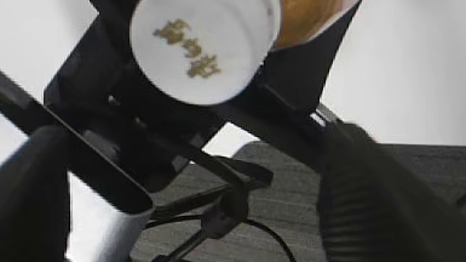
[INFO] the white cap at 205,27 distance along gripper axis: 2.8 cm
